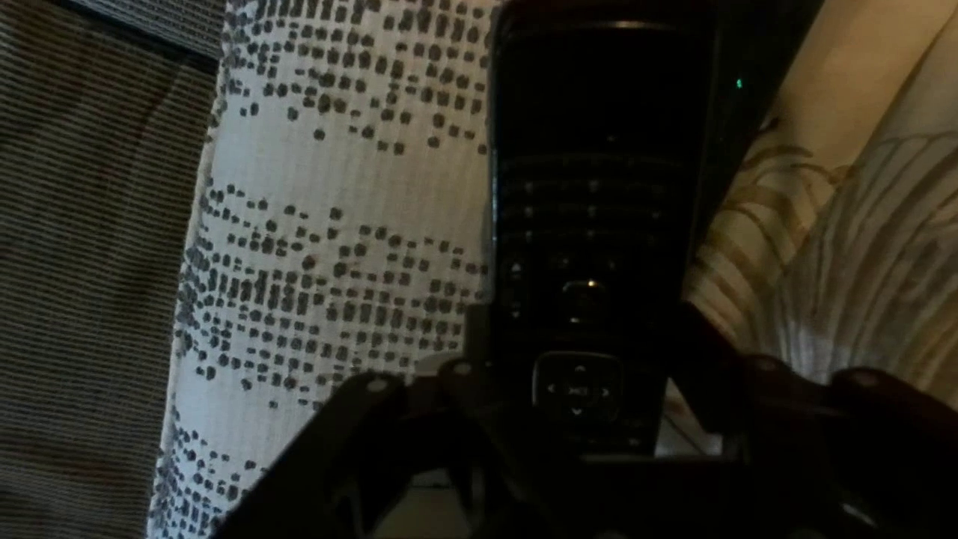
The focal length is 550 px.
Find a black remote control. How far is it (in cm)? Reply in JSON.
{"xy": [600, 79], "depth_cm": 13.5}
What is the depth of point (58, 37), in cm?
35.9
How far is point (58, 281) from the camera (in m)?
0.391
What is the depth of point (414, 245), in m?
0.232
